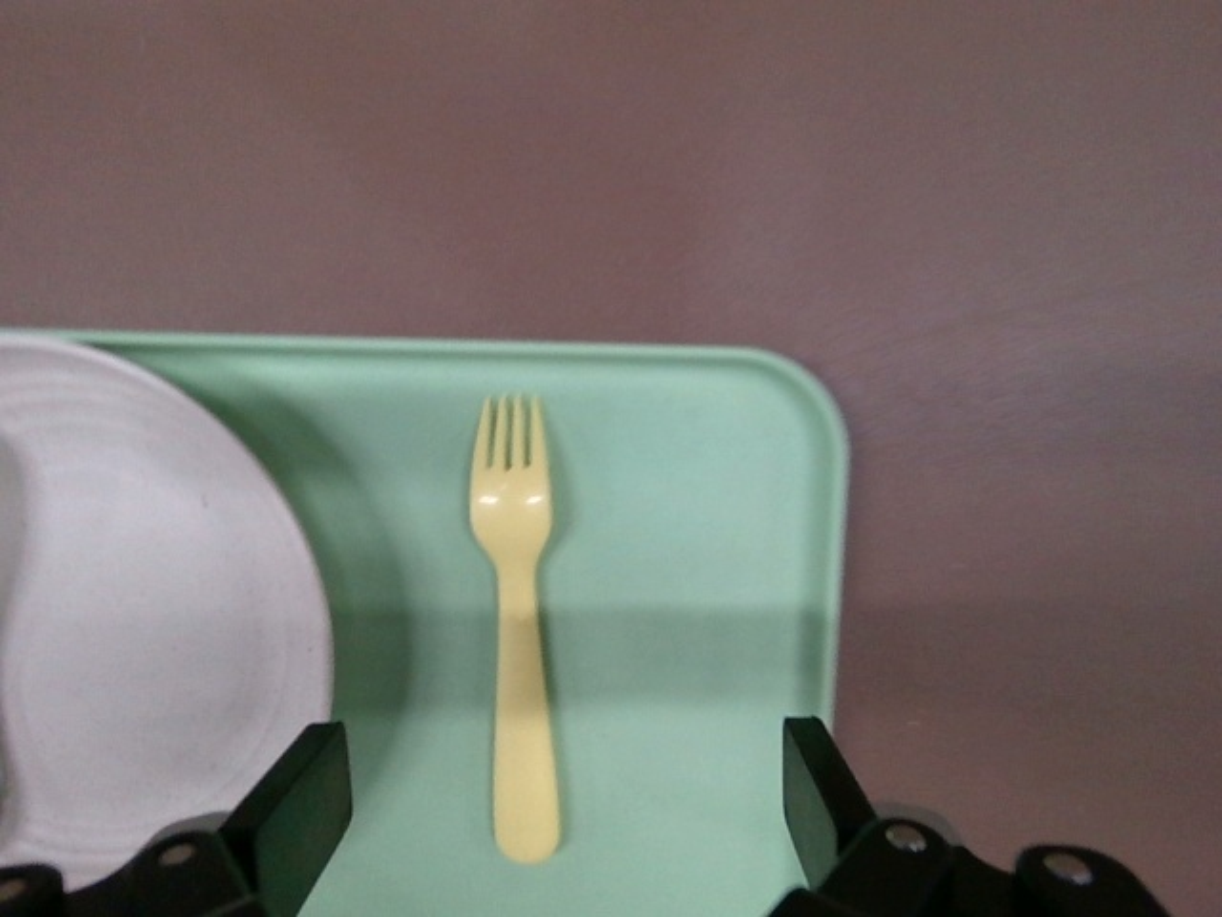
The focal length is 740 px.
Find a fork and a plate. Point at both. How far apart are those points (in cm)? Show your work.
Fork: pixel (510, 486), depth ≈ 23.4 cm
Plate: pixel (167, 621), depth ≈ 24.9 cm
Difference in the image plane ≈ 12.8 cm
Depth difference = 24.9 - 23.4 = 1.5 cm
Distance = √(difference in the image plane² + depth difference²) = √(12.8² + 1.5²) = 12.9 cm
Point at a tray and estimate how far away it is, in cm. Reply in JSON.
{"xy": [690, 583], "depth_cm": 24.2}
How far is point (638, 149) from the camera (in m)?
0.234
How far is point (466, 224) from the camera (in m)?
0.238
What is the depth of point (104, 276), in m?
0.244
